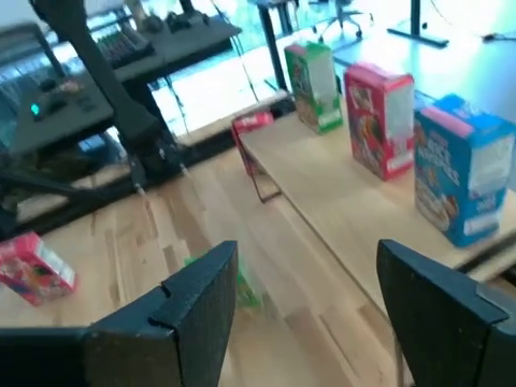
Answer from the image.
TCP correction for the blue cereal box at (467, 138): 12.8 cm right; 0.5 cm up
fingertip centering move for the red box at (381, 91): 9.2 cm right; 3.0 cm up
gripper approach distance the red box at (381, 91): 26.5 cm
sensor-to-green box at (309, 55) distance: 45.7 cm
